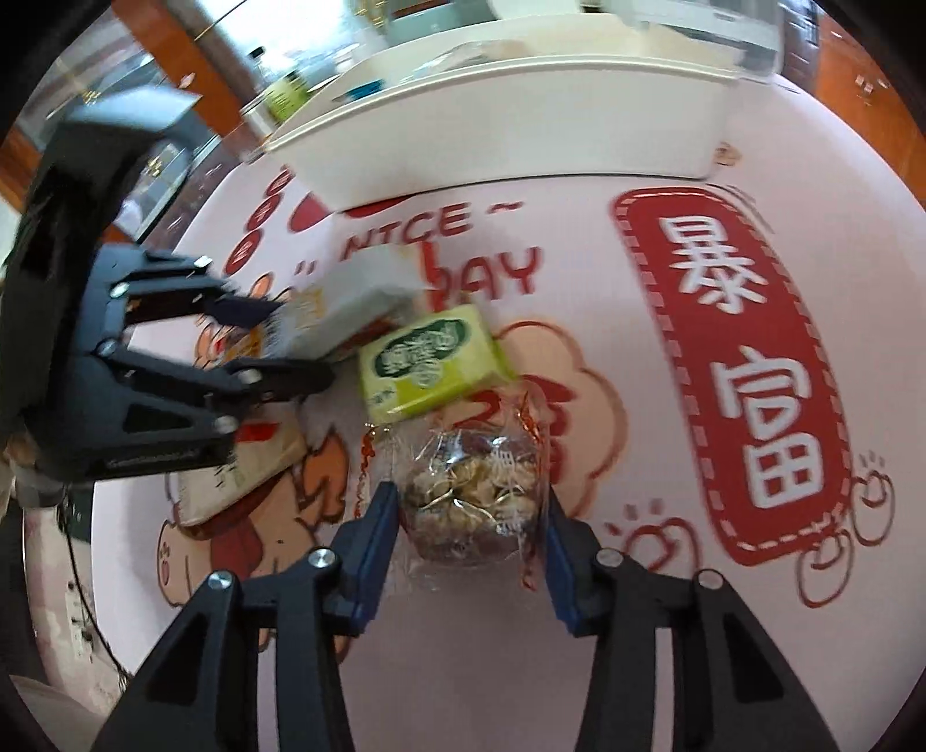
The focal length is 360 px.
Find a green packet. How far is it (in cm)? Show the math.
Location: (432, 362)
Edges: (360, 390), (492, 339)
Size in the image = sqrt((492 - 360)**2 + (390 - 339)**2) = 142 px
Actual size ~ 6.2 cm
Distance = focal length * actual size / size in the image = 360 * 6.2 / 142 = 15.7 cm
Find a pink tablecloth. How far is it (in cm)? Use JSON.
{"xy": [540, 675], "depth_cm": 10.3}
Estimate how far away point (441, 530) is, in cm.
10.7
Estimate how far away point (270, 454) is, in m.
0.160
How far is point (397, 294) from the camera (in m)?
0.143
